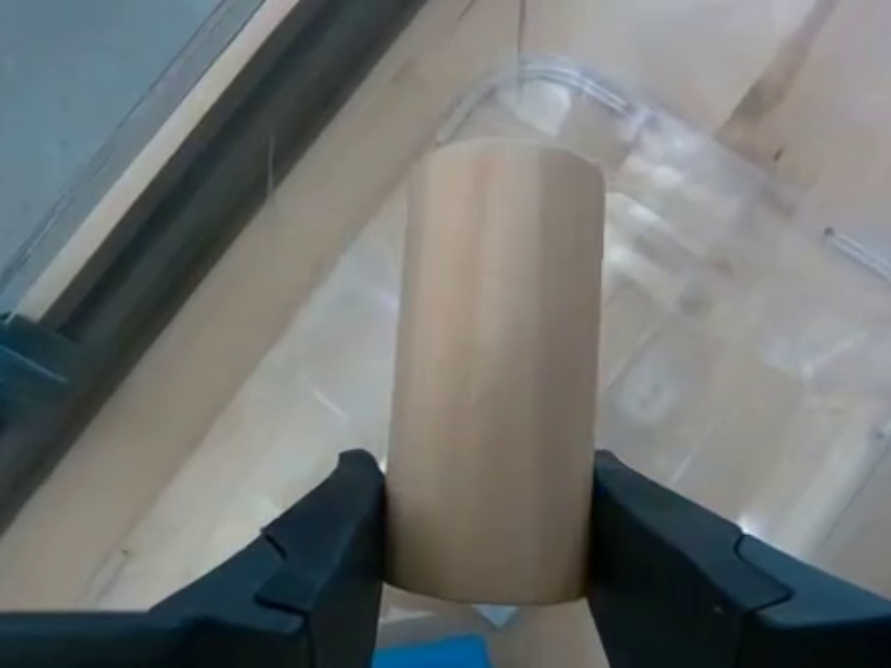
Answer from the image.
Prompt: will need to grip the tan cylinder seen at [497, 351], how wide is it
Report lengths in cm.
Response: The real width of the tan cylinder seen at [497, 351] is roughly 2.8 cm.

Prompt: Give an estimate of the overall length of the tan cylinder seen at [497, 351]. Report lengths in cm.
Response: In the real world, the longest dimension of the tan cylinder seen at [497, 351] is about 6.1 cm.

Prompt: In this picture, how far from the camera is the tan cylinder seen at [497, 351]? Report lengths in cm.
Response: As far as I can tell, the tan cylinder seen at [497, 351] is 8.6 cm from the camera.

